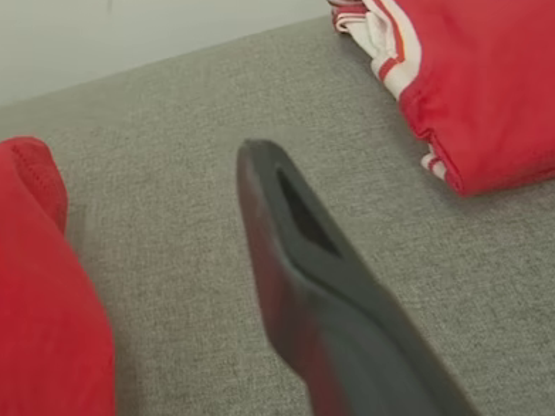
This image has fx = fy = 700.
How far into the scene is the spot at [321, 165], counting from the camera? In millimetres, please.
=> 291 mm.
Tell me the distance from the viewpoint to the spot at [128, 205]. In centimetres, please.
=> 29.3 cm.
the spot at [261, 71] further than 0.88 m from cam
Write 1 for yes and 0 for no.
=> 0
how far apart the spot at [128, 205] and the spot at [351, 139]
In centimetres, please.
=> 9.6 cm.
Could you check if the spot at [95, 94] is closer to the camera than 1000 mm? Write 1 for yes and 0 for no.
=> 1
